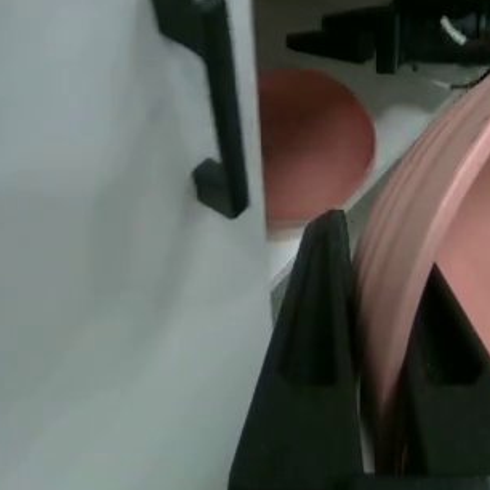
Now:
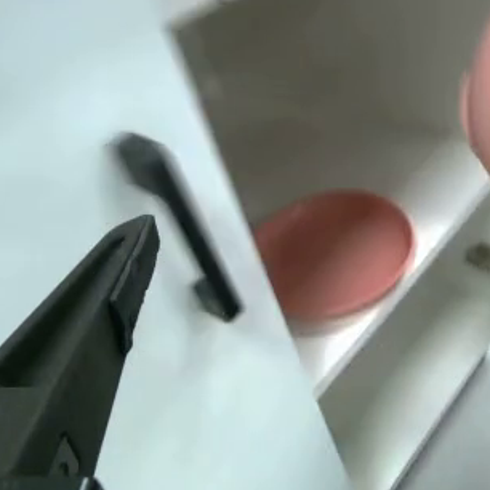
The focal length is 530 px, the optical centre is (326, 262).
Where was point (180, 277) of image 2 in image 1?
[190, 159]
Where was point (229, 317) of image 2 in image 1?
[235, 214]
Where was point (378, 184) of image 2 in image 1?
[338, 77]
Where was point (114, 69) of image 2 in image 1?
out of view
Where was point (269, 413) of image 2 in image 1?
[234, 315]
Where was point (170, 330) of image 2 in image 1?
[165, 220]
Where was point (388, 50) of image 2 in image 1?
out of view
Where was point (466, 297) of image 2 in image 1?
hidden
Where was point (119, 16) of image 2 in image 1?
out of view
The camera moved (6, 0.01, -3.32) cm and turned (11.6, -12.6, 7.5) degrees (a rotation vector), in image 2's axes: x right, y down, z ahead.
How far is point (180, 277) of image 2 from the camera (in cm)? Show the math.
In image 1: (190, 159)
Lens distortion: small
Corrected for the turn = (190, 159) rotated by (-11.6, 12.6, -7.5) degrees = (306, 279)
Disparity in x = 306 - 180 = 126 px
Pixels from centre = 306 - 326 = -20 px
Depth = (focal length × move right - pixels from centre × move ahead) / disparity = (530 × 6 - (-20) × (-3.32)) / 126 = (3180 - 66.4) / 126 = 3113.6 / 126 = 24.7 cm
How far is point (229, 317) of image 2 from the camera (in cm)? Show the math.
In image 1: (235, 214)
Lens distortion: small
Corrected for the turn = (235, 214) rotated by (-11.6, 12.6, -7.5) degrees = (354, 326)
Disparity in x = 354 - 229 = 125 px
Pixels from centre = 354 - 326 = 28 px
Depth = (focal length × move right - pixels from centre × move ahead) / disparity = (530 × 6 - 28 × (-3.32)) / 125 = (3180 - (-92.96)) / 125 = 3272.96 / 125 = 26.2 cm
